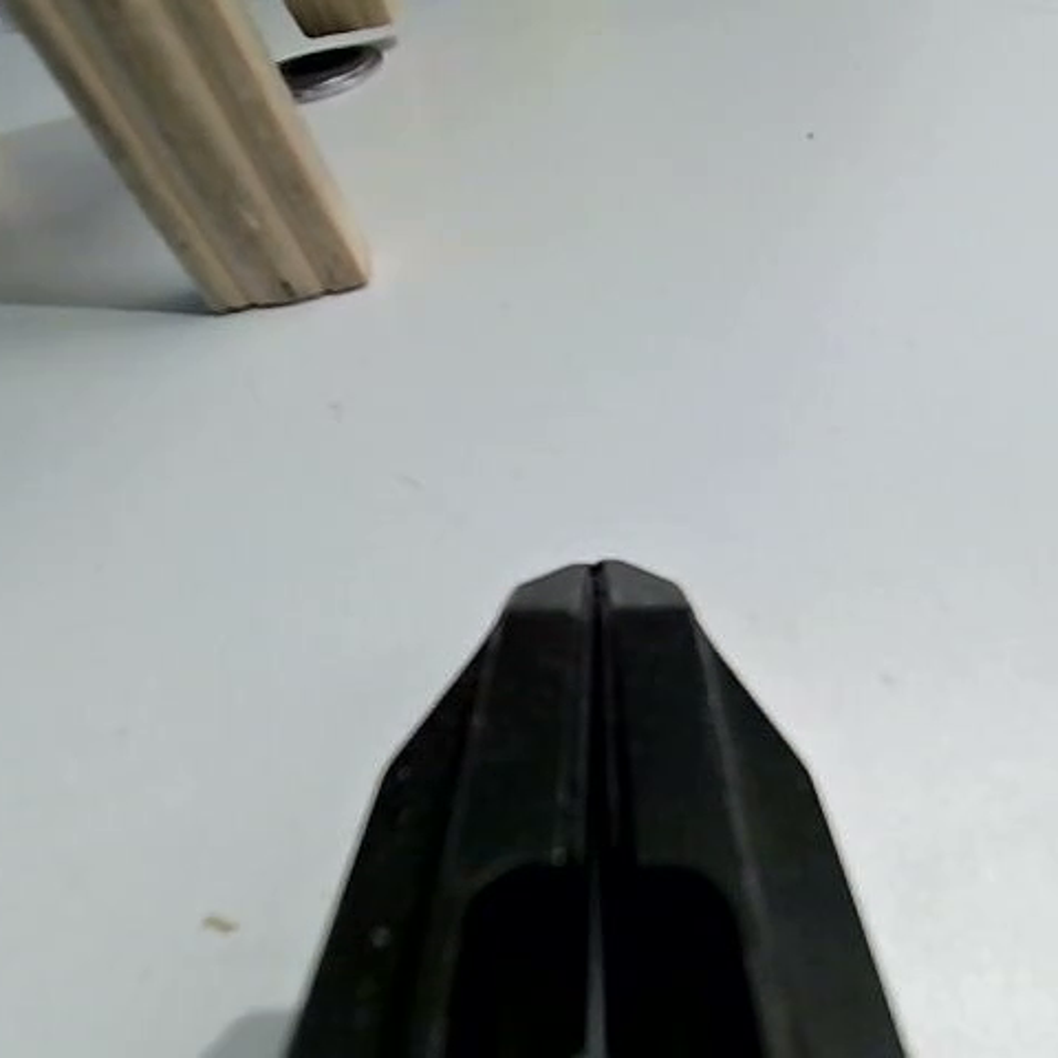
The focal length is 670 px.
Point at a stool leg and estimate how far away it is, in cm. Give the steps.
Pixel: (212, 157)
Endpoints: (126, 183), (281, 77)
Size in pixels = √((281 - 126)² + (183 - 77)²) = 188 px
Actual size ≈ 4.2 cm
Depth = focal length · actual size / size in pixels = 670 · 4.2 / 188 = 15.0 cm
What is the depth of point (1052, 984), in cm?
6.5
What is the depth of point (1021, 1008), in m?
0.064
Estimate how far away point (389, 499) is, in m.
0.119
